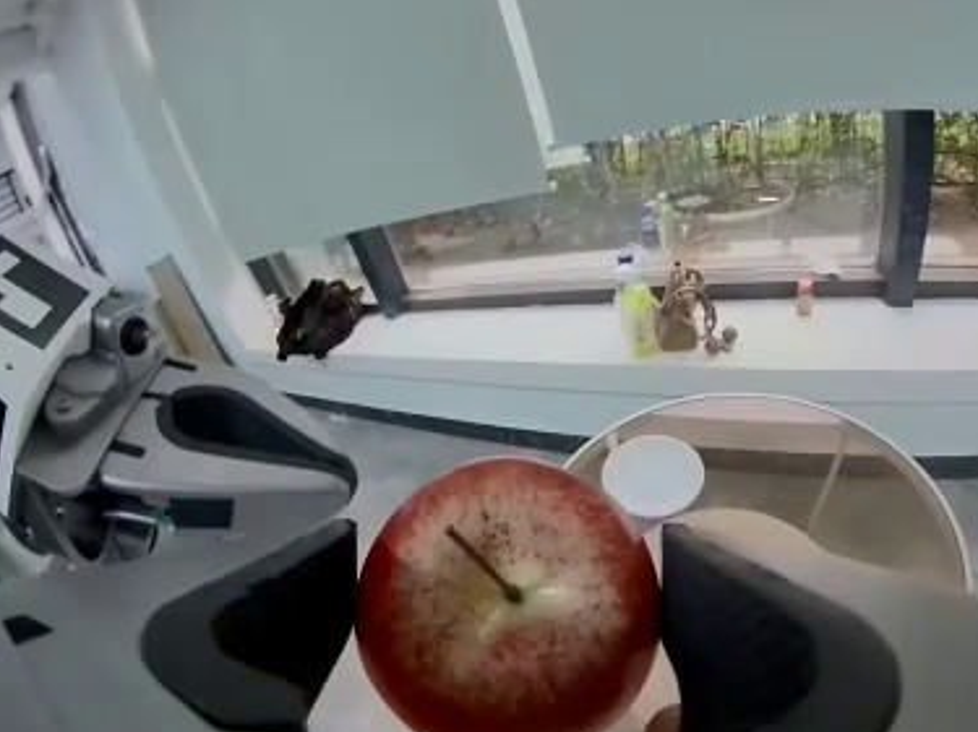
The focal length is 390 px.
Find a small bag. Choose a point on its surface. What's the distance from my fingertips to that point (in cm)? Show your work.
Where the fingertips would meet: at (477, 515), depth ~ 10.7 cm
Small bag: at (324, 316), depth ~ 152.8 cm
Forward = object depth - fingertip depth = 152.8 - 10.7 = 142.1 cm
Right of the fingertips ~ -71.4 cm
Down from the fingertips ~ -10.9 cm
Total distance = sqrt(forward**2 + right**2 + down**2) = sqrt(142.1**2 + (-71.4)**2 + (-10.9)**2) = 159.4 cm
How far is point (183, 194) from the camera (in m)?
1.60
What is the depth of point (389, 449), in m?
1.54
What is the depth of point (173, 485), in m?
0.13
